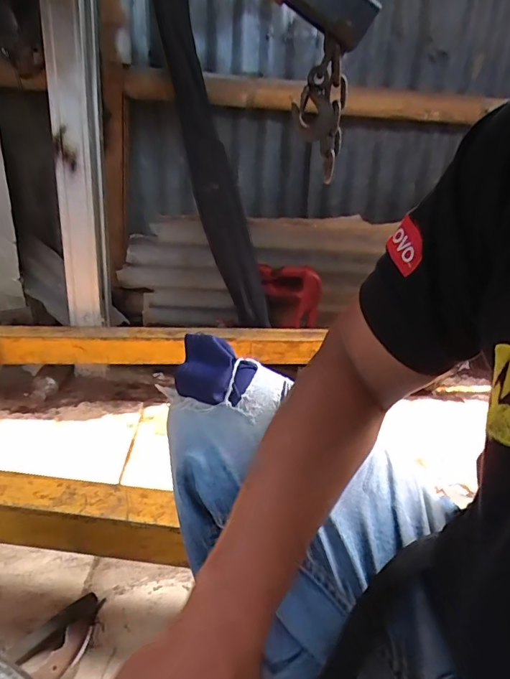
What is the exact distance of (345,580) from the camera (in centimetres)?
36.9

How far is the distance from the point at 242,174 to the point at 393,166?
0.484 metres

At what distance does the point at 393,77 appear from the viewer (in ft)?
4.181

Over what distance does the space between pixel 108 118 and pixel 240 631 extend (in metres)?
1.219

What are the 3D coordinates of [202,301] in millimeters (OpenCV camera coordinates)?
(-165, -120, 1453)

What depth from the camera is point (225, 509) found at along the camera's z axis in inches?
15.99

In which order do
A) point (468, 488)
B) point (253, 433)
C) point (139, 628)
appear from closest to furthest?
1. point (253, 433)
2. point (139, 628)
3. point (468, 488)

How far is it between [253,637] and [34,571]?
607mm

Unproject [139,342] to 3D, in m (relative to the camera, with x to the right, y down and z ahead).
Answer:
(-0.276, 0.008, 1.117)

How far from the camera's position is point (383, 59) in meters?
1.252

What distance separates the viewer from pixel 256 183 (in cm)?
139.5

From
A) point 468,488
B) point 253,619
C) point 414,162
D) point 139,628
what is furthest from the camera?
point 414,162

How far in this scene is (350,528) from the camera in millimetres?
390

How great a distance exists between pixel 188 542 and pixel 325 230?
102.4 cm

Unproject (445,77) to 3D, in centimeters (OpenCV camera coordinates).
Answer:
(50.9, -69.9, 124.4)

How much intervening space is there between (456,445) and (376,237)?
604mm

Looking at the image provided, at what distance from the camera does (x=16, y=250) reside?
1.376 meters

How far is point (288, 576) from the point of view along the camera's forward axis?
0.297 meters

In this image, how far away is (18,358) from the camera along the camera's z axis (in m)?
1.096

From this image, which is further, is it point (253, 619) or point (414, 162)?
point (414, 162)

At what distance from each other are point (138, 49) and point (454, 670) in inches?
54.22

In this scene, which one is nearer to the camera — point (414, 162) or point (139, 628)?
point (139, 628)
